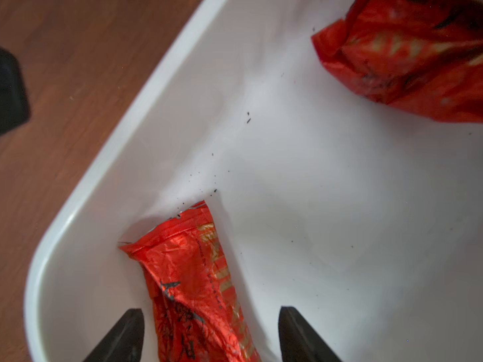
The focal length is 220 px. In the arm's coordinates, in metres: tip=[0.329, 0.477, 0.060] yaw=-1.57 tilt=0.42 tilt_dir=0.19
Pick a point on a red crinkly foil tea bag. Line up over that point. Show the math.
Red crinkly foil tea bag: pixel (208, 355)
Where the gripper would land: (219, 295)
Offset right in the image: about -0.005 m
Offset up in the image: about -0.028 m
Image right, in the arm's axes = (cos(yaw), sin(yaw)) = (cos(-1.57), sin(-1.57)) = (0.001, -1.000)
Image up, in the arm's axes = (-sin(yaw), cos(yaw)) = (1.000, 0.001)
Move = offset right * image right + offset up * image up = -0.005 * (0.001, -1.000) + (-0.028) * (1.000, 0.001) = (-0.028, 0.005) m
New position = tip + move = (0.329, 0.477) + (-0.028, 0.005) = (0.301, 0.482) m
Distance to move = sqrt((-0.028)^2 + 0.005^2) = 0.028 m
Lined up to begin with (within 0.02 m)? 0.028 >= 0.02, so no
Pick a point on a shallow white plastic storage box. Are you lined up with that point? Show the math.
Shallow white plastic storage box: pixel (376, 210)
Where the gripper would land: (219, 295)
Offset right in the image: about 0.086 m
Offset up in the image: about 0.043 m
Image right, in the arm's axes = (cos(yaw), sin(yaw)) = (cos(-1.57), sin(-1.57)) = (0.001, -1.000)
Image up, in the arm's axes = (-sin(yaw), cos(yaw)) = (1.000, 0.001)
Move = offset right * image right + offset up * image up = 0.086 * (0.001, -1.000) + 0.043 * (1.000, 0.001) = (0.043, -0.086) m
New position = tip + move = (0.329, 0.477) + (0.043, -0.086) = (0.372, 0.391) m
Distance to move = sqrt(0.043^2 + (-0.086)^2) = 0.096 m
Lined up (within 0.02 m)? 0.096 >= 0.02, so no
